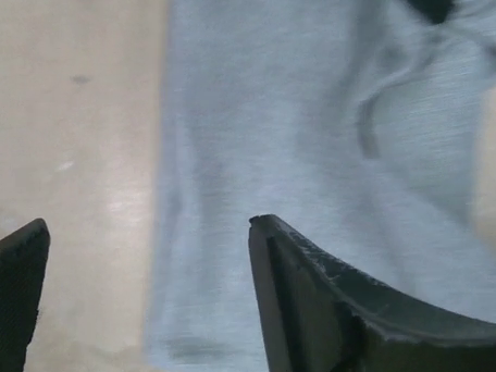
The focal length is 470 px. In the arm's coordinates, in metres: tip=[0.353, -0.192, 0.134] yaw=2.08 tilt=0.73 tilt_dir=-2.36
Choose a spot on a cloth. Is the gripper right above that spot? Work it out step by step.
Cloth: pixel (301, 123)
Going straight down, the gripper lands at: (216, 164)
Error right in the picture ~ 0.046 m
Error up in the picture ~ 0.023 m
Picture right, in the arm's axes = (cos(yaw), sin(yaw)) = (cos(2.08), sin(2.08)) = (-0.487, 0.873)
Picture up, in the arm's axes = (-sin(yaw), cos(yaw)) = (-0.873, -0.487)
Move = error right * picture right + error up * picture up = 0.046 * (-0.487, 0.873) + 0.023 * (-0.873, -0.487) = (-0.042, 0.029) m
Target = tip + move = (0.353, -0.192) + (-0.042, 0.029) = (0.311, -0.163) m
Length of the move = sqrt((-0.042)**2 + 0.029**2) = 0.051 m
Lined up (within 0.02 m)? 0.051 >= 0.02, so no
